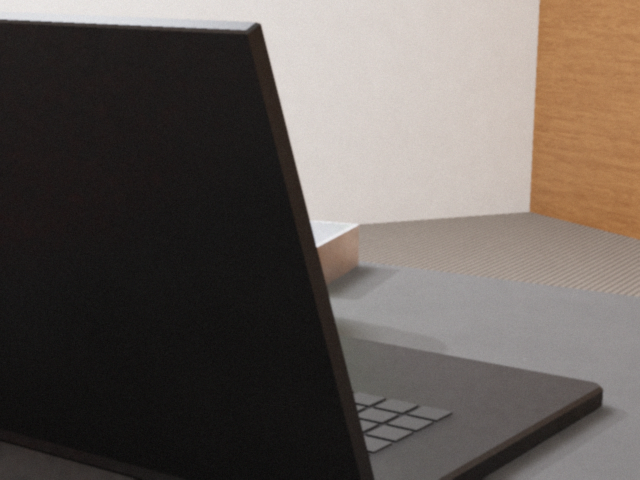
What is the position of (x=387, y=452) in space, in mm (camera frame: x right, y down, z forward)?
(30, 95, 622)

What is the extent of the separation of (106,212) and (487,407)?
9.84 inches

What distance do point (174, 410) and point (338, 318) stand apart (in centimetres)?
35.2

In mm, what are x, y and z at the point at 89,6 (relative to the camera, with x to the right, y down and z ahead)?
(-725, -734, 4390)

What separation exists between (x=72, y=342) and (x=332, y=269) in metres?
0.456

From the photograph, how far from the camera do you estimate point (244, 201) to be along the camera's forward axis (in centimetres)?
48.2

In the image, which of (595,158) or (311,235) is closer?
(311,235)

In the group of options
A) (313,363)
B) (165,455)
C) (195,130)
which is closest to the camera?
(195,130)

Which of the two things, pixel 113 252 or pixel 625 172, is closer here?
pixel 113 252

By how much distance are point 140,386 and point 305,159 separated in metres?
4.284

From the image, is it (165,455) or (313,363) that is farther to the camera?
(165,455)

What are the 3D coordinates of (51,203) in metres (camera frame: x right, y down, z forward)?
(-0.104, -0.014, 0.542)

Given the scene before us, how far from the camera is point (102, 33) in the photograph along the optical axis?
0.474m

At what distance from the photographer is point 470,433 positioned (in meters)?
0.651

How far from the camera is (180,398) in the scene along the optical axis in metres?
0.566

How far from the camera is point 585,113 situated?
16.439ft

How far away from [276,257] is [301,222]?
0.019m

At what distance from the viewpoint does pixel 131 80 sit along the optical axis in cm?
47.9

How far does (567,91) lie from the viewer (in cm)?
509.2

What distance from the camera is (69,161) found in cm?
52.2

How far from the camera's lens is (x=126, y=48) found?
0.472 m

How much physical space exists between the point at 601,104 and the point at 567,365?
166.82 inches

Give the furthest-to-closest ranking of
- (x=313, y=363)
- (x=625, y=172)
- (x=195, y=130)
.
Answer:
(x=625, y=172) → (x=313, y=363) → (x=195, y=130)
